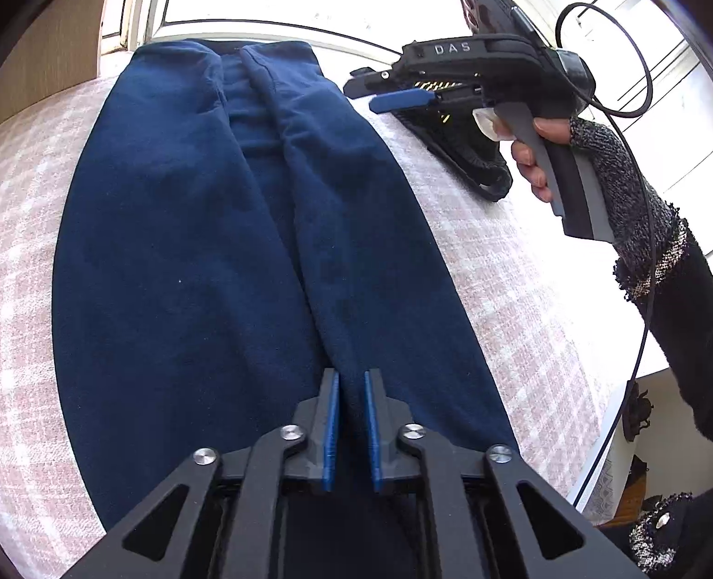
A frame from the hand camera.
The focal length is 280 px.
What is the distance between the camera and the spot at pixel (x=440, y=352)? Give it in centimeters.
14.7
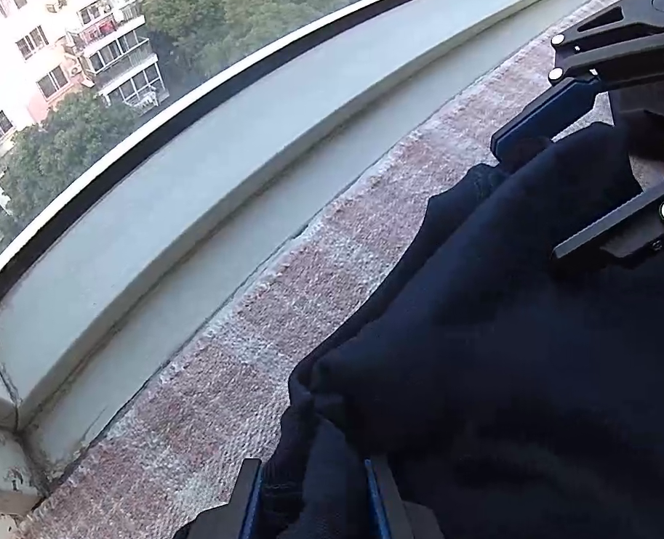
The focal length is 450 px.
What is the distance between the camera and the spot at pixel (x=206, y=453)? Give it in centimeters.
14.2
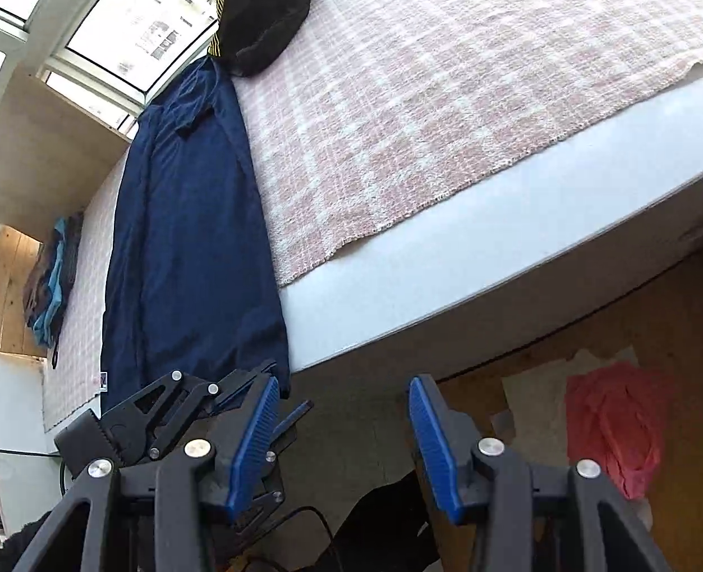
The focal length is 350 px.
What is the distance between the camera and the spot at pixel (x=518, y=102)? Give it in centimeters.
23.6
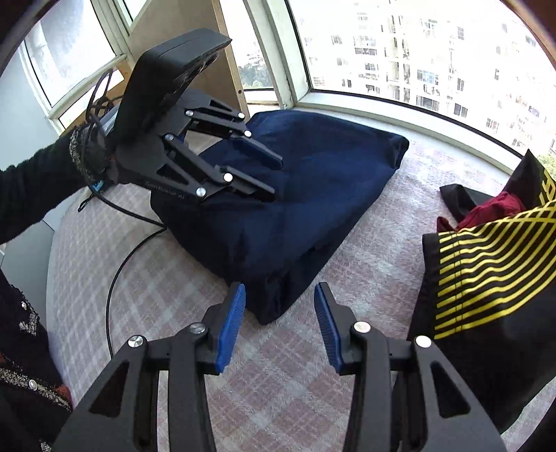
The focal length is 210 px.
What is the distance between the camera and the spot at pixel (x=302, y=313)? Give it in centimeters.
15.6
